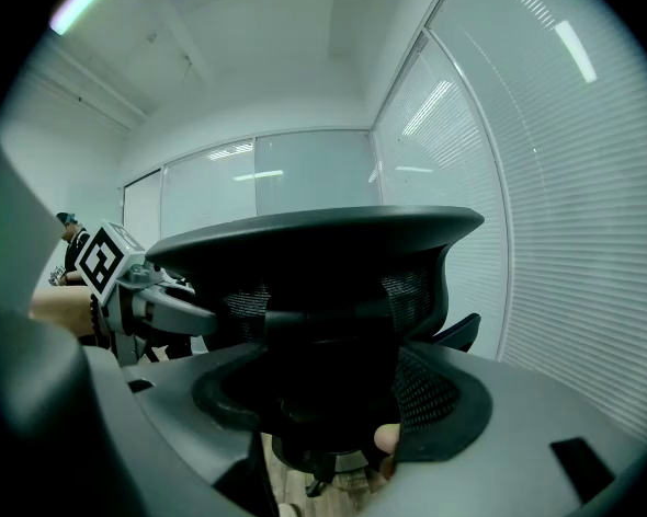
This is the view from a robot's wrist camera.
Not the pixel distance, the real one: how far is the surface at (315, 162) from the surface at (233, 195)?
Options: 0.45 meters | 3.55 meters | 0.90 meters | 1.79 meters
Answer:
0.90 meters
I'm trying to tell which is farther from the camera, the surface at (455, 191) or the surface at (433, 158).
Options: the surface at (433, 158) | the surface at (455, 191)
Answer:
the surface at (433, 158)
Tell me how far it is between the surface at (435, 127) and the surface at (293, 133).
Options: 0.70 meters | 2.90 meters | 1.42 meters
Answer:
1.42 meters
